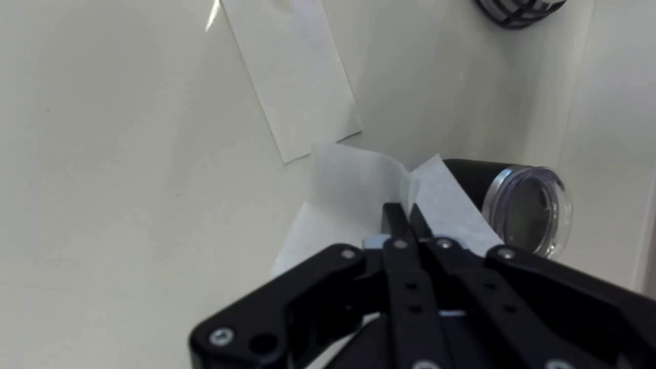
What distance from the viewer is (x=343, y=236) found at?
177 mm

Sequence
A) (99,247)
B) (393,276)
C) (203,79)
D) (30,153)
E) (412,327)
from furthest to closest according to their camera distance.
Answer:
(203,79) > (99,247) > (30,153) > (393,276) > (412,327)

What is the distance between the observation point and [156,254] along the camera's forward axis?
26.5cm

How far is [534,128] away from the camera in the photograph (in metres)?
0.47

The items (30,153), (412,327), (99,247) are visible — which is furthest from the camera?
(99,247)

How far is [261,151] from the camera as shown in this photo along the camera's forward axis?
298 millimetres

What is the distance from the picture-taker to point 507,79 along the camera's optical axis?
440 millimetres

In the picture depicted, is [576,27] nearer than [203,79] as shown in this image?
No

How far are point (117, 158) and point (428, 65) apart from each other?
291mm

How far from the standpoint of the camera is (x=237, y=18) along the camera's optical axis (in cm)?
28.1

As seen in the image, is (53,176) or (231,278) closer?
(53,176)

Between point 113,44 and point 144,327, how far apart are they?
192 millimetres

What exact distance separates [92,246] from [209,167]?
91mm

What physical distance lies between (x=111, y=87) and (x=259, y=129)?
103 mm

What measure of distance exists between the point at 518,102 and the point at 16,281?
0.50 metres

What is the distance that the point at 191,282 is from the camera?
0.28 meters

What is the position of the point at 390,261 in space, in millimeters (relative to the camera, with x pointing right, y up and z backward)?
(19, -23, -115)

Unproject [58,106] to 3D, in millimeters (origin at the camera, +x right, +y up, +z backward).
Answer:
(-167, 49, -232)

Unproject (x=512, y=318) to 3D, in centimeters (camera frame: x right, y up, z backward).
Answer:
(4.1, -3.0, -8.5)

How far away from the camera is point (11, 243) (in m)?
0.23

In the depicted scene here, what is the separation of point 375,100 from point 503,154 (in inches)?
7.72

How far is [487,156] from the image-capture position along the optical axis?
433mm

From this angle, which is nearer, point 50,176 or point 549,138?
point 50,176
